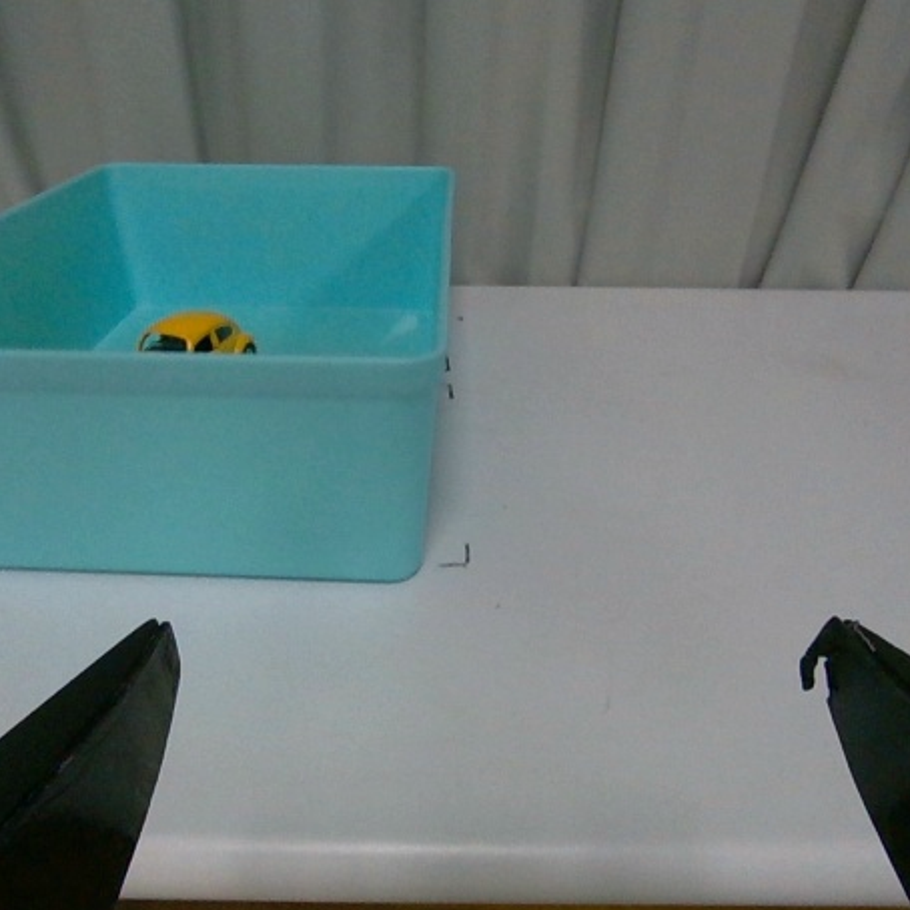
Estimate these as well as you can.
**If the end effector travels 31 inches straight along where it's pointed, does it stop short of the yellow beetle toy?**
No.

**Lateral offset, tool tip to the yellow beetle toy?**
5.5 inches to the left.

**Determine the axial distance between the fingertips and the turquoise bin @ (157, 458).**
~7.3 inches.

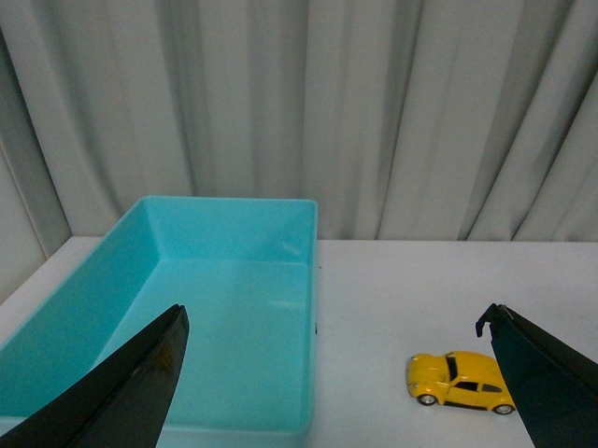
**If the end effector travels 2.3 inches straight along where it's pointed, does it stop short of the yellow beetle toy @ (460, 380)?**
Yes.

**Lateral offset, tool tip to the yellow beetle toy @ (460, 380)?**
5.4 inches to the right.

